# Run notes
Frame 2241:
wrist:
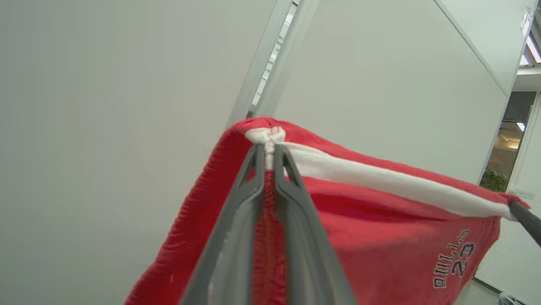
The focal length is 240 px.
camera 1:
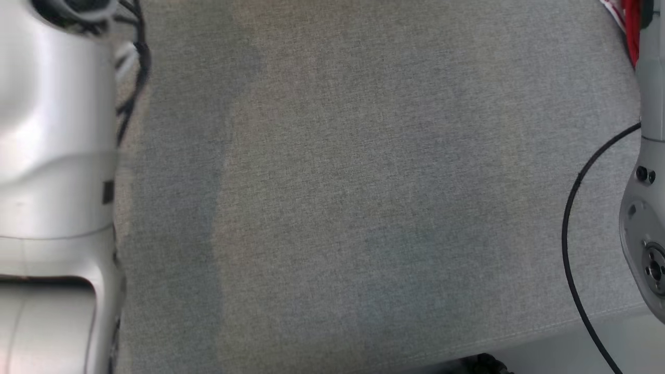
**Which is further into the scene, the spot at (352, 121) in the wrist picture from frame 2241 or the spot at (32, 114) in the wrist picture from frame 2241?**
The spot at (352, 121) in the wrist picture from frame 2241

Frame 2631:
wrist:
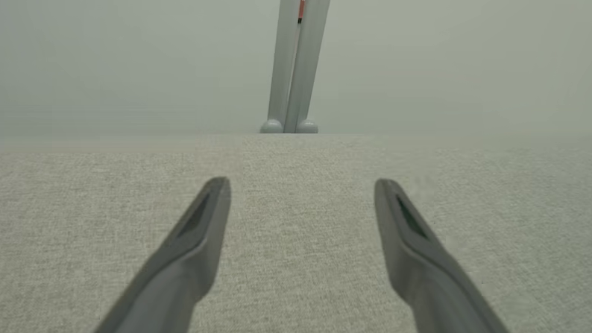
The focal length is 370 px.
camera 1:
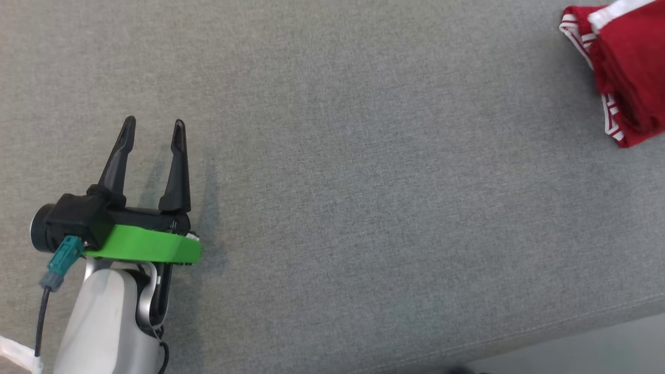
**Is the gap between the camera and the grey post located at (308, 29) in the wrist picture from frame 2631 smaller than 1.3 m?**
Yes

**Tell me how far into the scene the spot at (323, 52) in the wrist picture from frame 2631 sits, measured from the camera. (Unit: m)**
0.603 m

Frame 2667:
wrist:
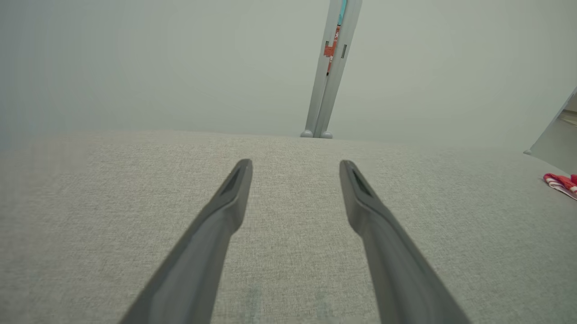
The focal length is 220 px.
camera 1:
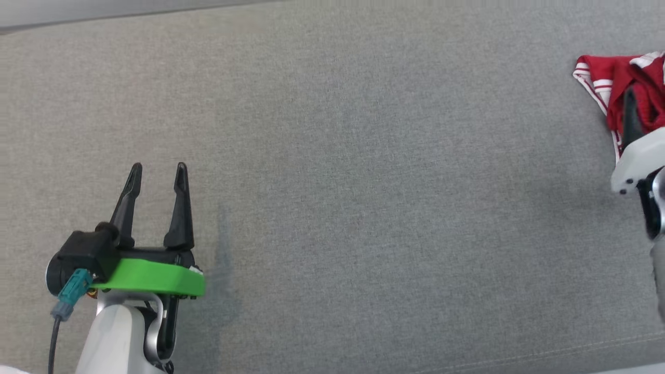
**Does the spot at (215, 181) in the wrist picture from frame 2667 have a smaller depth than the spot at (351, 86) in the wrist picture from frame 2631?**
Yes

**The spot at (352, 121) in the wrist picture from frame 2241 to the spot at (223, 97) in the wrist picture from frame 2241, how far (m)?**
0.343 m

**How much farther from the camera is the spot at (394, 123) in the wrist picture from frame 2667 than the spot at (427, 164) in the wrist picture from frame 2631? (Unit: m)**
0.427 m

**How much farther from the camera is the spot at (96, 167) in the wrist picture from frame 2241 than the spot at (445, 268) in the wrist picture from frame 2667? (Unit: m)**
0.154 m

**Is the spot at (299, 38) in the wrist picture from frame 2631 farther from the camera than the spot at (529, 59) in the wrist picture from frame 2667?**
No

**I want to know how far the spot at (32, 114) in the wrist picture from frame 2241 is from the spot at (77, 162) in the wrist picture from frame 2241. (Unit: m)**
0.086 m

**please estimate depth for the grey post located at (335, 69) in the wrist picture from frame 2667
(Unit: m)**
0.613 m

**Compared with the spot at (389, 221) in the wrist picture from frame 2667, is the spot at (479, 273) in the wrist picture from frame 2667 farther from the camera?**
Yes

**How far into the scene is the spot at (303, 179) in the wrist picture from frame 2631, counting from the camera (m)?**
0.261 m

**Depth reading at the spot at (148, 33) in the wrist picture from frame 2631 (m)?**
0.514 m

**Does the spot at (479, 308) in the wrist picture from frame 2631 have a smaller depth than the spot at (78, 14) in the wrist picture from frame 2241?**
Yes

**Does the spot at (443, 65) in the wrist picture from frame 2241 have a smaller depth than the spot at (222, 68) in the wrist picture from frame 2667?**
No

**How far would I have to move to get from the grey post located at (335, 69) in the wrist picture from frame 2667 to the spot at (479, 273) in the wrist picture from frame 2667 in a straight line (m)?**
0.548 m

